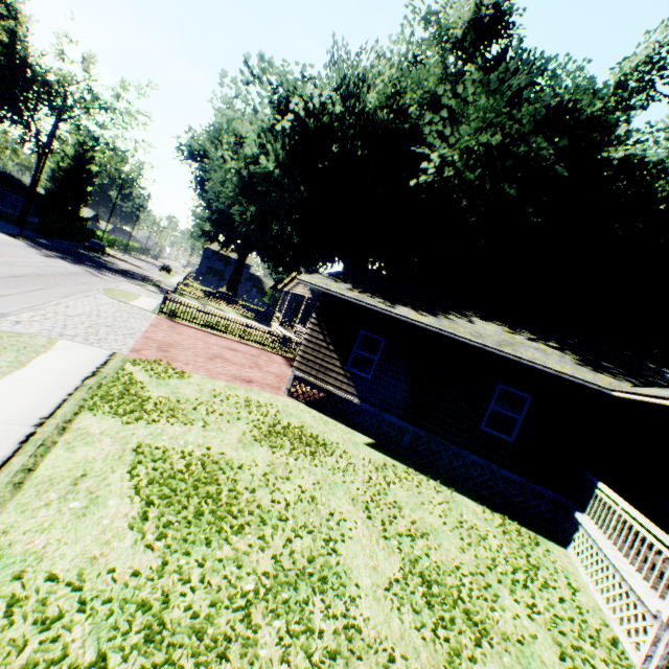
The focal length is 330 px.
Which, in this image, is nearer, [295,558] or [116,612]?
[116,612]

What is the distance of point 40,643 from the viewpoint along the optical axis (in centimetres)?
290

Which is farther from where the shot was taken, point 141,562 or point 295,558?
point 295,558

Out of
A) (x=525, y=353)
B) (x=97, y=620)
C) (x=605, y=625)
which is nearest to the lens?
(x=97, y=620)

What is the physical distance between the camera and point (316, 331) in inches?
522

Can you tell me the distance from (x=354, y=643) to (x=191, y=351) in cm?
1262

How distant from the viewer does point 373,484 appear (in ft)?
27.9

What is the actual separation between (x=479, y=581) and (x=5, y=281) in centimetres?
1948

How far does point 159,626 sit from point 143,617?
246 millimetres

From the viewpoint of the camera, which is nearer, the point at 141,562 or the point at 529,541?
the point at 141,562

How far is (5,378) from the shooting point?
21.7 ft

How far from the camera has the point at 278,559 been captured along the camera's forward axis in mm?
4789

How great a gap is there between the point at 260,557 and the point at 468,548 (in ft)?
15.7

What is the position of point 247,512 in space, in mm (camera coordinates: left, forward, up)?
(1471, 5637, -3003)

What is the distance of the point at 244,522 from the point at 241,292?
240 feet

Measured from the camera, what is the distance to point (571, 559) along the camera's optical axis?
28.3ft

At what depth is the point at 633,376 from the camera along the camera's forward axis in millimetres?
10438

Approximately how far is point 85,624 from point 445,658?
4238 millimetres

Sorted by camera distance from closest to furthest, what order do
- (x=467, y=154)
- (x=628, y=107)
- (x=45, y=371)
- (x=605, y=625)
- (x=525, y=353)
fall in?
(x=605, y=625)
(x=45, y=371)
(x=525, y=353)
(x=467, y=154)
(x=628, y=107)

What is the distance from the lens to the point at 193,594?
12.7 feet

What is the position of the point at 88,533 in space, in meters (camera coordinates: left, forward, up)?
(3.03, 4.12, -2.45)

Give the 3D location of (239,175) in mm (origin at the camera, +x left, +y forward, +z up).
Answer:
(5930, 20969, 9993)

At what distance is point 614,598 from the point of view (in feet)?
24.7
